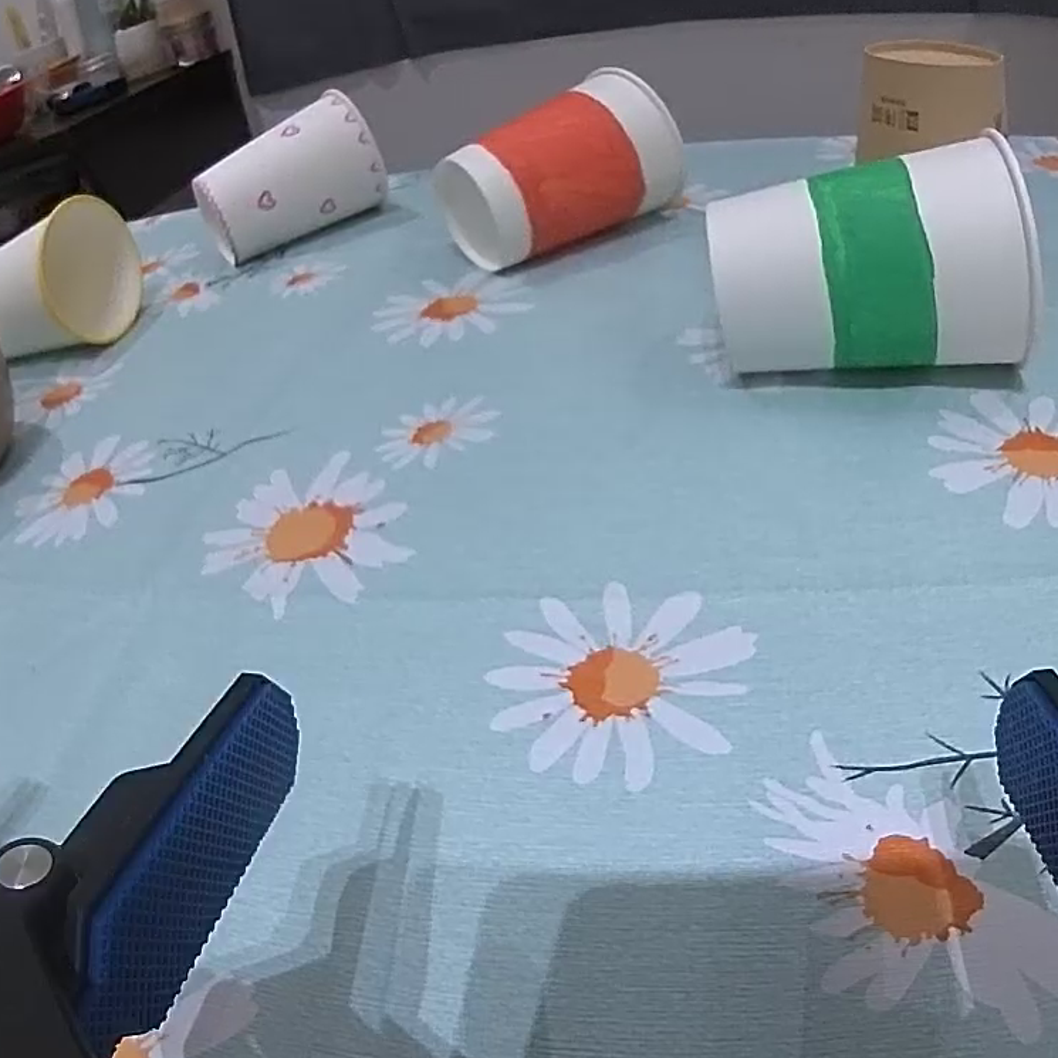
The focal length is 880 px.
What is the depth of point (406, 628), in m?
0.196
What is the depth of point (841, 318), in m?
0.236
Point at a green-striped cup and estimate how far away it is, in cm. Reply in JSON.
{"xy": [902, 263], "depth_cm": 22.5}
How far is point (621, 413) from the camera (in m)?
0.263
